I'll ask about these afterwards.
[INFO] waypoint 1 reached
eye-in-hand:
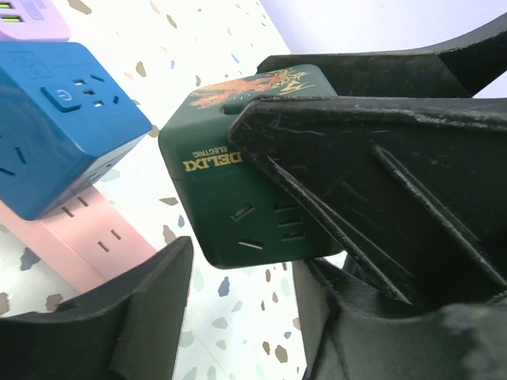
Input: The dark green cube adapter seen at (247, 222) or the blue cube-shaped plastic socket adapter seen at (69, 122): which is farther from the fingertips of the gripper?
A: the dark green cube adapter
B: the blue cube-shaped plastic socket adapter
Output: B: the blue cube-shaped plastic socket adapter
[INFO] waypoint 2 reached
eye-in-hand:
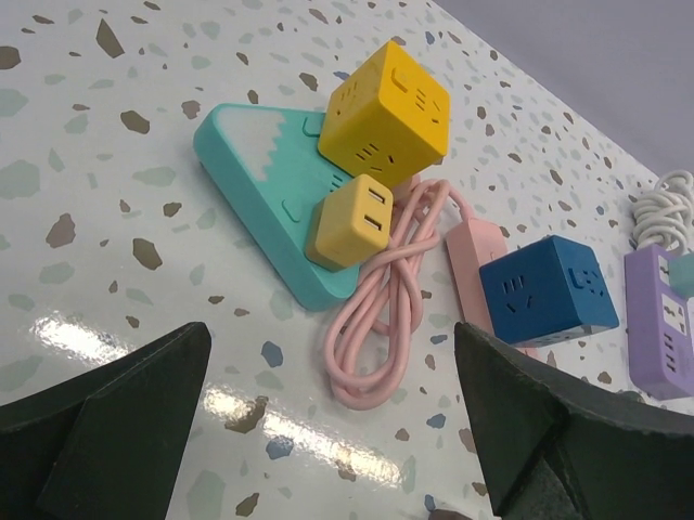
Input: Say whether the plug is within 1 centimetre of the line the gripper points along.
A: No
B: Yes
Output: A: No
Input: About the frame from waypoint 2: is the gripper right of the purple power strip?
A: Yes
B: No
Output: B: No
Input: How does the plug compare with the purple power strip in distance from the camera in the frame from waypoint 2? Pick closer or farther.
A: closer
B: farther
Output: A: closer
